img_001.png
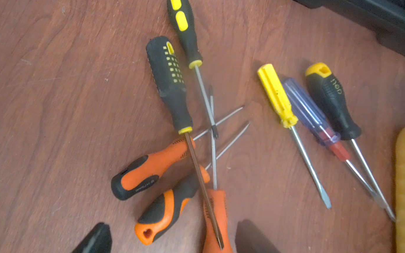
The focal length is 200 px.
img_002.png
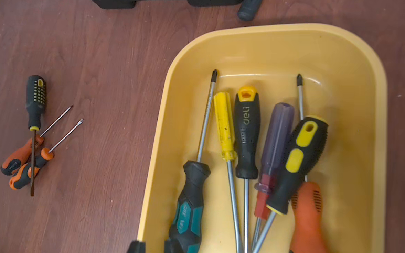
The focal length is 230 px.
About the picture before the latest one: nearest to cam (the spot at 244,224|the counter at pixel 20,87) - the spot at 244,224
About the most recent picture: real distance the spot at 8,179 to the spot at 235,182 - 0.37 metres
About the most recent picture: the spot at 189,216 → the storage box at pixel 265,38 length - 0.17 metres
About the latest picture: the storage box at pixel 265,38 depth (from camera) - 0.22 metres
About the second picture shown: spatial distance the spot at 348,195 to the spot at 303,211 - 0.04 metres
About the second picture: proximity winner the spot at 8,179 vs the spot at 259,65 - the spot at 259,65
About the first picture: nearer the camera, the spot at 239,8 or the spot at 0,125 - the spot at 0,125
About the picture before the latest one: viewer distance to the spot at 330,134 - 0.23 metres
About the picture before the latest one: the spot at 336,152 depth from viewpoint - 0.24 metres
